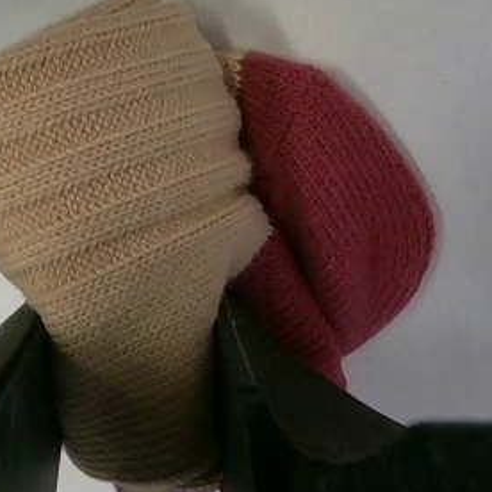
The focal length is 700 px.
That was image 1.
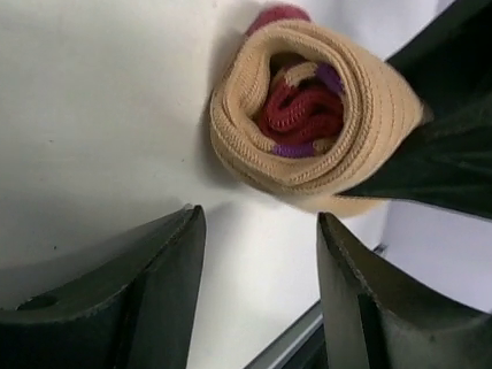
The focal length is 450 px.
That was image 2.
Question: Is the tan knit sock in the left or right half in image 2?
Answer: right

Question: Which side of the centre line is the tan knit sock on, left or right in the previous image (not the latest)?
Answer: left

